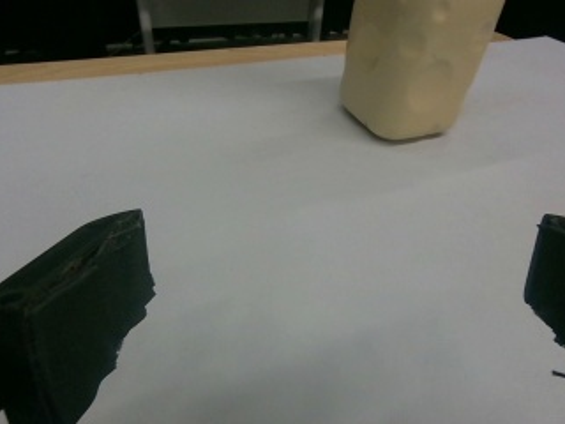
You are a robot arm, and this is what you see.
the spot at pixel <362, 382> to the cup at <417, 68> dist (mm) = 203
distance camera to the cup at <417, 68> (mm) = 255
depth margin the spot at pixel <325, 99> over the spot at pixel <495, 186> (mm) = 82
which nearer the spot at pixel <122, 78> vs the spot at pixel <188, 147> = spot at pixel <188, 147>
closest to lens, the spot at pixel <408, 34> or the spot at pixel <279, 271> = spot at pixel <279, 271>
depth at the spot at pixel <362, 382> (mm) = 159
